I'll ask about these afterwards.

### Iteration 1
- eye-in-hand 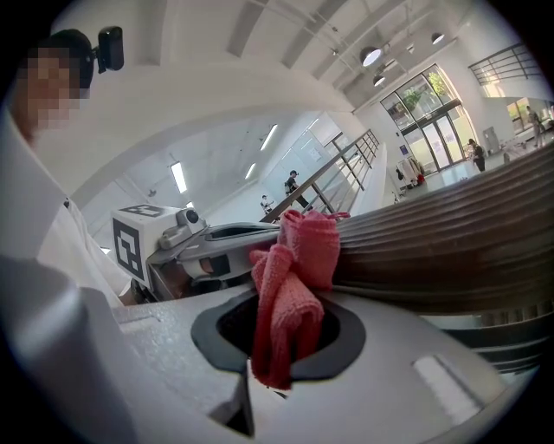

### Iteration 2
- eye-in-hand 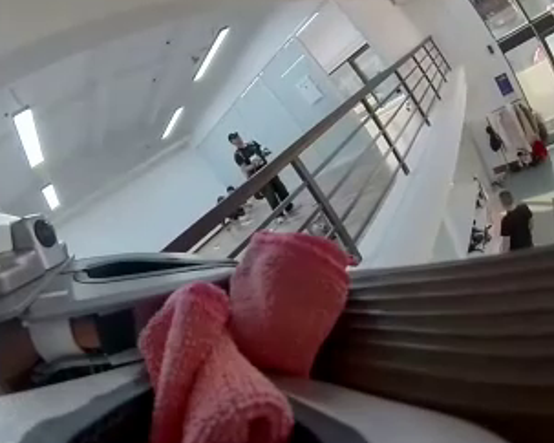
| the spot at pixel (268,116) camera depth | 5.4 metres |
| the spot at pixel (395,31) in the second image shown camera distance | 4.5 metres |
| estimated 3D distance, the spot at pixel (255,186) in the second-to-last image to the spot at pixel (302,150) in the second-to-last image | 3.1 metres |
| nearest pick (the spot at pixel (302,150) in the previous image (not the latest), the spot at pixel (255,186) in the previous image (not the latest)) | the spot at pixel (302,150) in the previous image (not the latest) |
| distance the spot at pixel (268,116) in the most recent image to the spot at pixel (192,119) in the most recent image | 2.0 metres |
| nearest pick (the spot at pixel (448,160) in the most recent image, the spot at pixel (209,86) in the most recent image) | the spot at pixel (448,160) in the most recent image |
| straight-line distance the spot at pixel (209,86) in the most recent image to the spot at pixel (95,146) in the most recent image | 2.9 metres |
